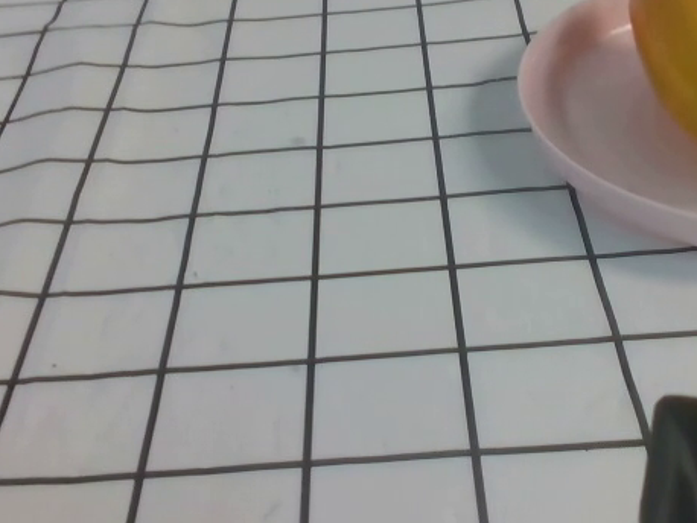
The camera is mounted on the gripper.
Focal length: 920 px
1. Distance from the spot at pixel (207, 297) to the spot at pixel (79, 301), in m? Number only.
0.046
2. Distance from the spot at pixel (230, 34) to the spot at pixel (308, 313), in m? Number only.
0.206
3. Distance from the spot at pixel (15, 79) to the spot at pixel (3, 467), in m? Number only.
0.235
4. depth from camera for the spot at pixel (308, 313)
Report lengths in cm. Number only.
30.8
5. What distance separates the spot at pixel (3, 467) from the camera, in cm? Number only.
27.4
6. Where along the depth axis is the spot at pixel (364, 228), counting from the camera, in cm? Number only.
33.8
